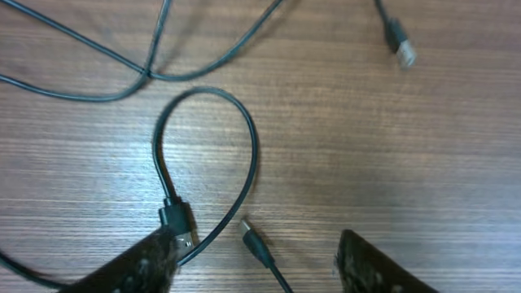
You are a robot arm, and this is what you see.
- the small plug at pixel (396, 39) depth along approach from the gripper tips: 11.4cm
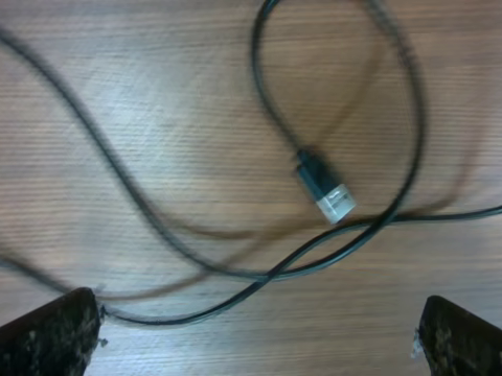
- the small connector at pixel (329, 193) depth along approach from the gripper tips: 6.1cm
